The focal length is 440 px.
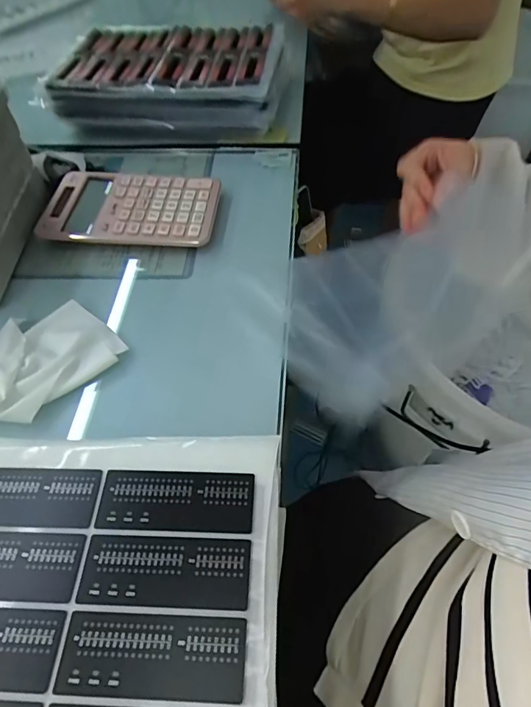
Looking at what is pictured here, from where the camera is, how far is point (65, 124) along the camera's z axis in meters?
0.566

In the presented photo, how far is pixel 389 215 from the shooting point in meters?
1.179

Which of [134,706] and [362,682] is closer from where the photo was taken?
[134,706]

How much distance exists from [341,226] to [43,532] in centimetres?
112.3

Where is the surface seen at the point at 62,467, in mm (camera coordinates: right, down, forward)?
(-130, 74, 284)

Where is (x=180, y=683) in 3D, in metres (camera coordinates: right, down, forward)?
(-0.042, 0.163, 0.218)

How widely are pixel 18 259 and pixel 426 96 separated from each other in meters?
0.874

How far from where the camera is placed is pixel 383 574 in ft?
1.168

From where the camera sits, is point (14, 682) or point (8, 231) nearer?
point (14, 682)

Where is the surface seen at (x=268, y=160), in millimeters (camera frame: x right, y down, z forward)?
(3, -233, 533)

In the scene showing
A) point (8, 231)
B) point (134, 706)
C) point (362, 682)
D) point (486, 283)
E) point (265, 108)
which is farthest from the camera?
point (265, 108)

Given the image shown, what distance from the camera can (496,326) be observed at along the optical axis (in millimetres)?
530

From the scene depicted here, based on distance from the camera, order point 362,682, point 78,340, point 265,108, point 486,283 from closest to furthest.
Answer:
point 362,682, point 78,340, point 486,283, point 265,108

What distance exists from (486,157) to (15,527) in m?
0.491

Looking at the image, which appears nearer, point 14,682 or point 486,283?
point 14,682

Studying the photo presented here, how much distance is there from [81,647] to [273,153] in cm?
51.3

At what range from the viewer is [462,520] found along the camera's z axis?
0.898 ft

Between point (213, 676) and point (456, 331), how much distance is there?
0.460 meters

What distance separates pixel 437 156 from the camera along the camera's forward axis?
431mm

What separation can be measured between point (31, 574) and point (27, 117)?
1.857ft

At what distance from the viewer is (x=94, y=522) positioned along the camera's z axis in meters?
0.264

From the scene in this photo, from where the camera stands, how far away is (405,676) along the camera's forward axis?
0.949 feet

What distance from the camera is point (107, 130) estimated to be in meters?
0.572
